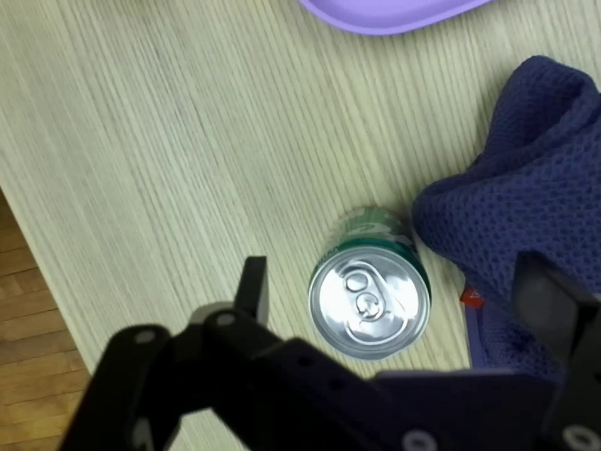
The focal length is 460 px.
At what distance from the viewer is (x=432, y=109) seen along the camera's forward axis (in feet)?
0.922

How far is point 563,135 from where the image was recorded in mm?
210

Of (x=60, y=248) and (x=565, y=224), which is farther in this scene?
(x=60, y=248)

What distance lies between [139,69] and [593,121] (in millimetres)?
263

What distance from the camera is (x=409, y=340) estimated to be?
0.204 m

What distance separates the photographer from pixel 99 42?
301 millimetres

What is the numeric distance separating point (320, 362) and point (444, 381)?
0.083 feet

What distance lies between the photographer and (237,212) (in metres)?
0.313

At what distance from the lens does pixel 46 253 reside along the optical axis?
340 mm

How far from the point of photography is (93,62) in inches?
11.98

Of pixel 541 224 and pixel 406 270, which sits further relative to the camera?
pixel 541 224

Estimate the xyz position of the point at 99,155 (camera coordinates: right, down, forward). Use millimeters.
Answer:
(-139, -49, 318)

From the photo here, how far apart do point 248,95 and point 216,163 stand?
0.163 feet

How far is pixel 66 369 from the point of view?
1244 millimetres

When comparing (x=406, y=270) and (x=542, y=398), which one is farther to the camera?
(x=406, y=270)

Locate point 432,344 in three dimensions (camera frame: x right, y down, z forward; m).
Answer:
(0.090, 0.082, 0.313)

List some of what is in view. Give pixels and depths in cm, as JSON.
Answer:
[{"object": "crumpled navy cloth", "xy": [583, 200], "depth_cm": 21.1}]

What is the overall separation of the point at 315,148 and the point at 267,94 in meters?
0.046
